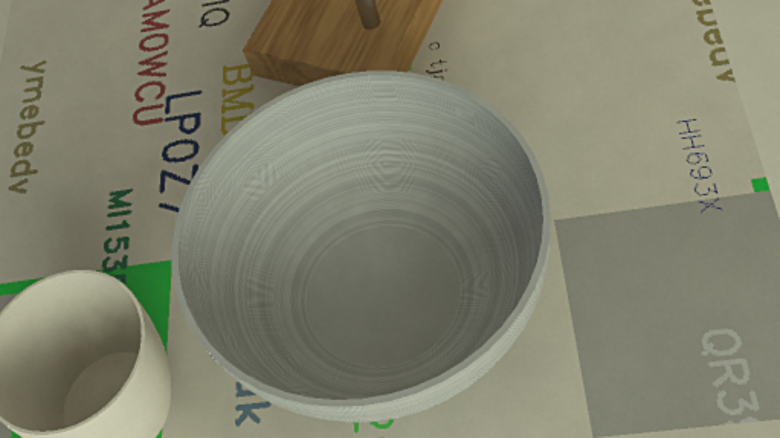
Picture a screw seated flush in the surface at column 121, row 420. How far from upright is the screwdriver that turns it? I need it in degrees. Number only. 87
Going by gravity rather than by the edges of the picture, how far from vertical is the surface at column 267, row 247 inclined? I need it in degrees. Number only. 48
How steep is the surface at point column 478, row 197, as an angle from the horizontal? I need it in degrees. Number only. 46
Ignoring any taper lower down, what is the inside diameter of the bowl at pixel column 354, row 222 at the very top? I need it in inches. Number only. 4.8
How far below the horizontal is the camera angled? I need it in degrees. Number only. 58
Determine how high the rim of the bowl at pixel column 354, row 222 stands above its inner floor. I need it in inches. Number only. 2.0
